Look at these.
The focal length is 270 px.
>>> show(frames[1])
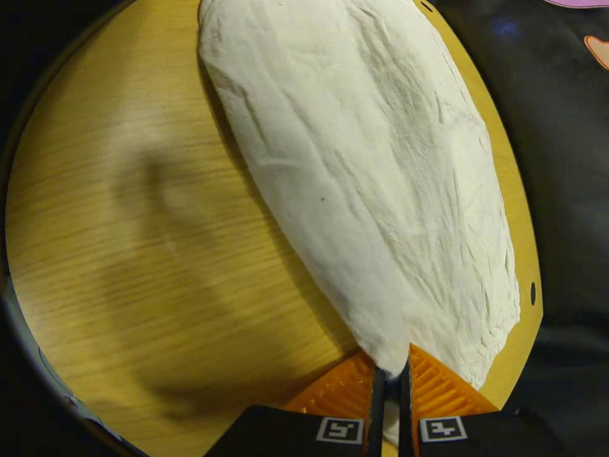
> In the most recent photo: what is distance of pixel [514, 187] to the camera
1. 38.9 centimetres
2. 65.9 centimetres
1.
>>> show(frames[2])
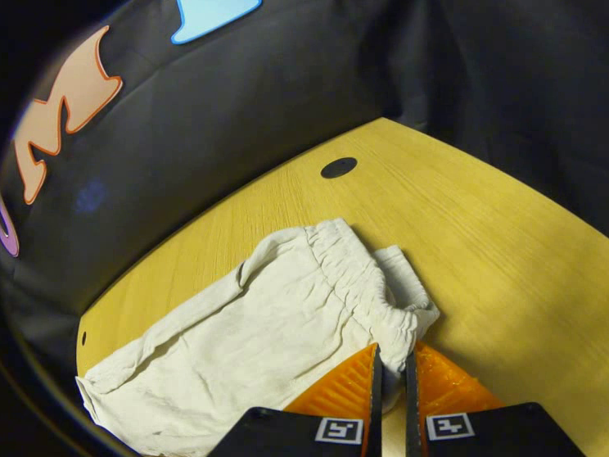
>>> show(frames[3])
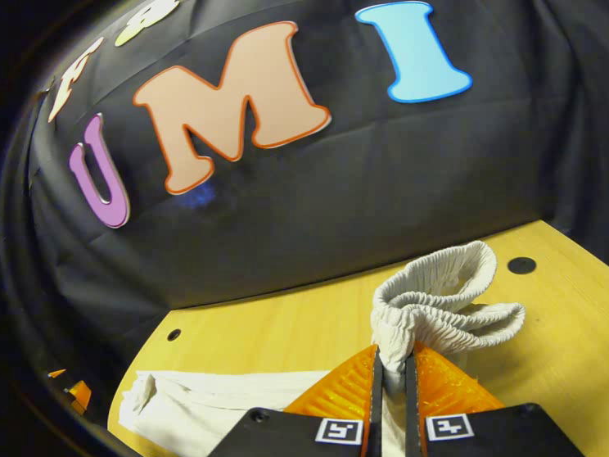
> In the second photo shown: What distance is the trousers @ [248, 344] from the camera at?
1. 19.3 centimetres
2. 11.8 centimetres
1.
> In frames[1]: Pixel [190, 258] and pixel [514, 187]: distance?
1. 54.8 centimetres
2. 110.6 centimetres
1.
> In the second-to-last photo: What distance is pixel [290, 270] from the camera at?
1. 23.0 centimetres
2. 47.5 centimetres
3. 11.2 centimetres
1.
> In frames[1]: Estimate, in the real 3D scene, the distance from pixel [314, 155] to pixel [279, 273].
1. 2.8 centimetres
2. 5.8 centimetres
2.
